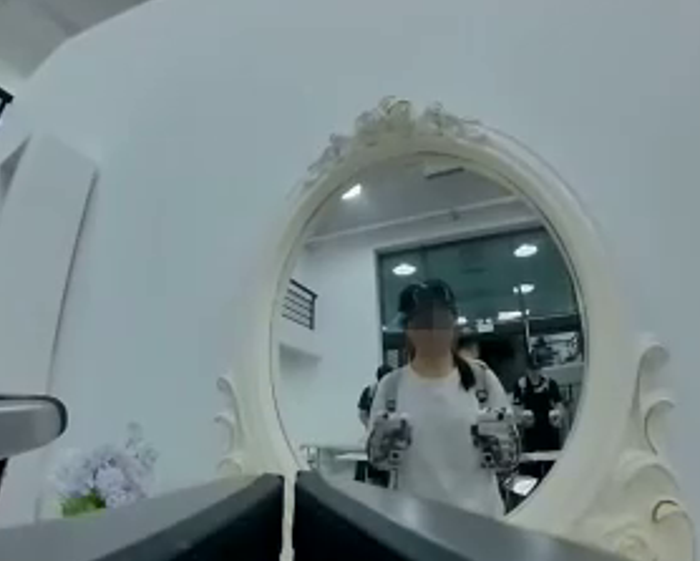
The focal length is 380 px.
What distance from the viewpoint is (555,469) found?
1.315 feet

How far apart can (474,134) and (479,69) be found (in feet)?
0.561

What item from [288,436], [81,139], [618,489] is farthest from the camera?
[81,139]

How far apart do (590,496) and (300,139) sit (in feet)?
2.385

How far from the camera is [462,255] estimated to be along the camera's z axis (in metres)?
0.565

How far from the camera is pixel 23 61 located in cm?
292.7

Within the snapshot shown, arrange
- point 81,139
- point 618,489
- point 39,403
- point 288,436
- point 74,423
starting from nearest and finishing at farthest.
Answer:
point 39,403 < point 618,489 < point 288,436 < point 74,423 < point 81,139

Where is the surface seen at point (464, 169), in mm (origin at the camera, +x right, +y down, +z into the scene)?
(180, -172, 580)

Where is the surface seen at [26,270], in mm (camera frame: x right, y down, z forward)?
(-882, -34, 830)

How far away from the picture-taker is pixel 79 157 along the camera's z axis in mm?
1030

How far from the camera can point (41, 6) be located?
9.005 ft

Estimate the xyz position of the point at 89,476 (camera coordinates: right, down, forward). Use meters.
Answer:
(-0.357, 0.276, 0.419)

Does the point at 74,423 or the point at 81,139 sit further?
the point at 81,139

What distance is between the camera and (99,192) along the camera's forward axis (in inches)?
40.49

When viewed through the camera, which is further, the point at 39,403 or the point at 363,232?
the point at 363,232

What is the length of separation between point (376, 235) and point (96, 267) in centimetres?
77.9

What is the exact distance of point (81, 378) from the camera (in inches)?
30.67

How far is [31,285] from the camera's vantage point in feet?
2.746

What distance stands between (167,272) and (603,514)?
2.748 feet

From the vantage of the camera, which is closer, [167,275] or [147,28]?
[167,275]

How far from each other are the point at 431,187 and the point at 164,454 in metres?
0.658

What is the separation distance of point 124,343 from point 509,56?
95.6cm

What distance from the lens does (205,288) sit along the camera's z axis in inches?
27.46
